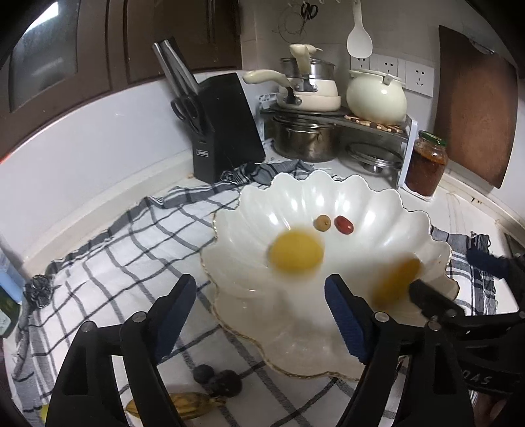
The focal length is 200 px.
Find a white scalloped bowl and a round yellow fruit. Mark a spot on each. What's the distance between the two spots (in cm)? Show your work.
White scalloped bowl: pixel (283, 313), depth ~ 19.4 cm
Round yellow fruit: pixel (296, 252), depth ~ 24.9 cm
Gap across the image ~ 6.0 cm
Depth gap = 24.9 - 19.4 = 5.5 cm
Total distance = sqrt(gap across the image**2 + depth gap**2) = sqrt(6.0**2 + 5.5**2) = 8.1 cm
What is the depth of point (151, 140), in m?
0.372
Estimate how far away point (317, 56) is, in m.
0.465
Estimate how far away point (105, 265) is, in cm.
25.2
